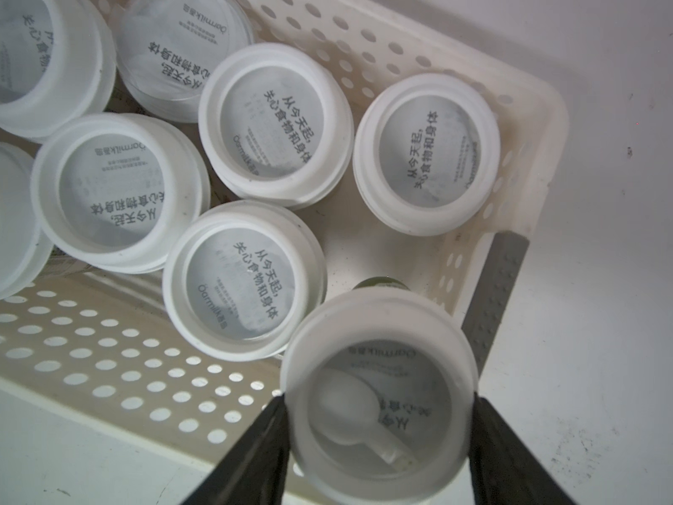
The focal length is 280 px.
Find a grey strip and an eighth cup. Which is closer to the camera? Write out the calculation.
Grey strip: pixel (496, 285), depth ≈ 13.0 cm
Eighth cup: pixel (361, 333), depth ≈ 8.1 cm
Comparison: 8.1 < 13.0
Closer to the camera: eighth cup
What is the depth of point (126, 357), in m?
0.17
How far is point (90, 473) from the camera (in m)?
0.21
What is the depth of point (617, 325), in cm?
21.8
